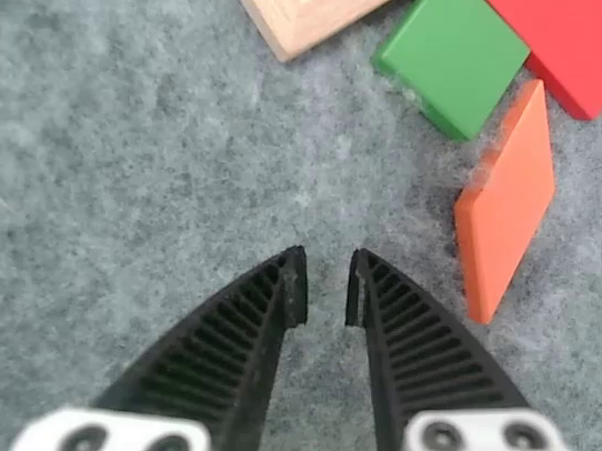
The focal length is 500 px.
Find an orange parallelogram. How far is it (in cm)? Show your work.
Location: (504, 201)
Endpoints: (469, 180), (542, 218)
Span in pixels = √((542 - 469)² + (218 - 180)²) = 82 px
Actual span ≈ 2.5 cm
Distance from the camera = focal length · actual span / span in pixels = 500 · 2.5 / 82 = 15.2 cm
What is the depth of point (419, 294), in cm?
10.6
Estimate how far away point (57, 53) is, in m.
0.108
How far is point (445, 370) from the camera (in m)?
0.086
